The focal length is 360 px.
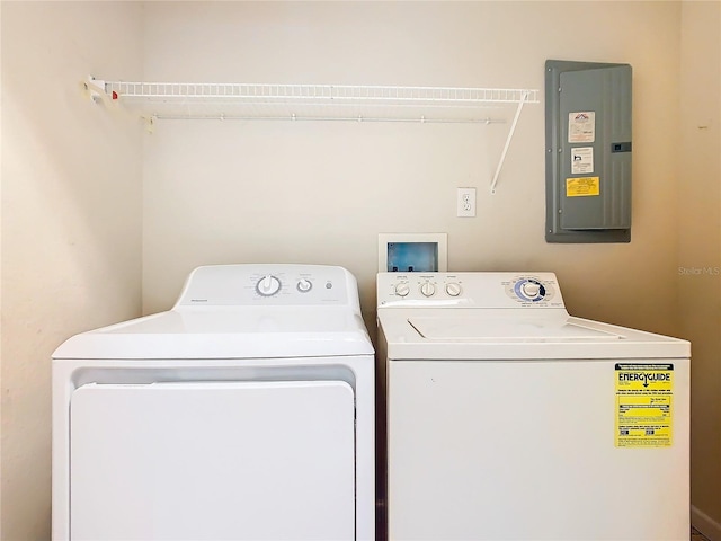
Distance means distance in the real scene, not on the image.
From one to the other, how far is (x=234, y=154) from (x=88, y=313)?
0.78m

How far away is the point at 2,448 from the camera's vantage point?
88cm

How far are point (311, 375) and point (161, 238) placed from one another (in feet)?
3.50

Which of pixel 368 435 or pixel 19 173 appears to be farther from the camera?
pixel 19 173

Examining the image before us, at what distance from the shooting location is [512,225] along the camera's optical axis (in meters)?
1.54

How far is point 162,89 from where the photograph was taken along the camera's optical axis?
1450mm

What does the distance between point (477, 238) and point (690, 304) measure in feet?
2.97

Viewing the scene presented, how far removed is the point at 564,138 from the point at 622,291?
0.70m

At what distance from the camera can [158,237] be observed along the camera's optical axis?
1500 mm

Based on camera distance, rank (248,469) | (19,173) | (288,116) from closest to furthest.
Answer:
(248,469) → (19,173) → (288,116)

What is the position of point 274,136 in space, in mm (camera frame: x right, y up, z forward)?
(-356, 551, 1500)

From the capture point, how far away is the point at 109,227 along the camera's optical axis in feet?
4.18

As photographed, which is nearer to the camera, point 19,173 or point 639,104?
point 19,173

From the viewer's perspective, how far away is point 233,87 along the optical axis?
146cm

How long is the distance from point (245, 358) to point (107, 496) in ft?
1.29

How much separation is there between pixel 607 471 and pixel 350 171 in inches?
49.4

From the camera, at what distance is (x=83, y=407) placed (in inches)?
29.4

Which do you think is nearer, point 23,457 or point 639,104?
point 23,457

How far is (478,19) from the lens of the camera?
1.51 metres

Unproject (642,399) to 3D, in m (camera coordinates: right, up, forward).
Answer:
(0.62, -0.28, 0.80)

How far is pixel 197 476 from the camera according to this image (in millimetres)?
747

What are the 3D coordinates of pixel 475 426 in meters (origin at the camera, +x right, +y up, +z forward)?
(0.25, -0.34, 0.79)

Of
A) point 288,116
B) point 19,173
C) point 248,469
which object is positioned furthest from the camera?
point 288,116
